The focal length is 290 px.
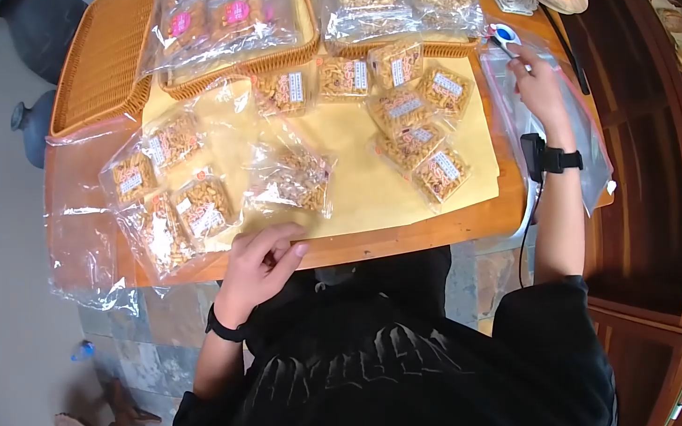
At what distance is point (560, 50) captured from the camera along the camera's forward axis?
0.416 metres

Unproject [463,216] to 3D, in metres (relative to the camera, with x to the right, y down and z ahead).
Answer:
(0.177, 0.005, 0.391)

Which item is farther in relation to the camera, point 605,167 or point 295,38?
point 605,167

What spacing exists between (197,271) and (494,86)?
54.5cm

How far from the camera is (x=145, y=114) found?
37.1cm

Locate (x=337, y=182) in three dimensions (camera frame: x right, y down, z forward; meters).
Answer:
(-0.005, -0.040, 0.383)

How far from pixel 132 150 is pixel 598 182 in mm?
837

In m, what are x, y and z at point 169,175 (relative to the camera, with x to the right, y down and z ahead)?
(-0.252, -0.055, 0.368)

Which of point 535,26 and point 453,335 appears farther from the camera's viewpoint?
point 535,26

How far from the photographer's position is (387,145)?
364 mm

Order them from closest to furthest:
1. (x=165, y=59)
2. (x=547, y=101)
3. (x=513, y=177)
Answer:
(x=547, y=101) → (x=165, y=59) → (x=513, y=177)

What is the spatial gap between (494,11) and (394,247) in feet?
1.673

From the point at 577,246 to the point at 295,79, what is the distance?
1.514 ft

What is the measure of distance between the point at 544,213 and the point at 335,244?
308 millimetres

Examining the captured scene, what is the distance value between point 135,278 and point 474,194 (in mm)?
528

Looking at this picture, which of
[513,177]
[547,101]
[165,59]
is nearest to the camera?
[547,101]

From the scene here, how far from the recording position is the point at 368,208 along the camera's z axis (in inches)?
15.19

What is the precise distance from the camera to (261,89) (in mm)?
358

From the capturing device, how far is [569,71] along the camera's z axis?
41.5 centimetres

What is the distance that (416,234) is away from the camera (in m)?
0.391

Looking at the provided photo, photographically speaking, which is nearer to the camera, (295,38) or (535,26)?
(295,38)

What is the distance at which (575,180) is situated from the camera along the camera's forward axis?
11.54 inches

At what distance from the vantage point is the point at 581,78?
402 millimetres
